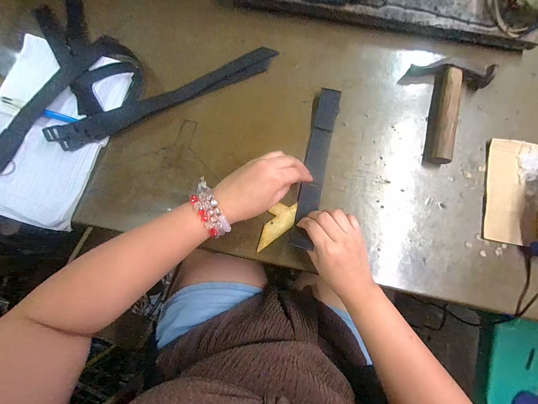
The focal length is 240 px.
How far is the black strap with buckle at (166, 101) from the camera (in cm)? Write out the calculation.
Endpoints: (48, 140), (277, 54)
True size ≈ 40.3 cm
Size in pixels = sqrt((277 - 48)^2 + (140 - 54)^2) = 245 px
Distance from the camera = focal length * true size / size in pixels = 240 * 40.3 / 245 = 39.5 cm
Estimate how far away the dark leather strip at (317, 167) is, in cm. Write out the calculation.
Endpoints: (329, 88), (299, 247)
True size ≈ 25.0 cm
Size in pixels = sqrt((329 - 299)^2 + (247 - 88)^2) = 162 px
Distance from the camera = focal length * true size / size in pixels = 240 * 25.0 / 162 = 37.0 cm
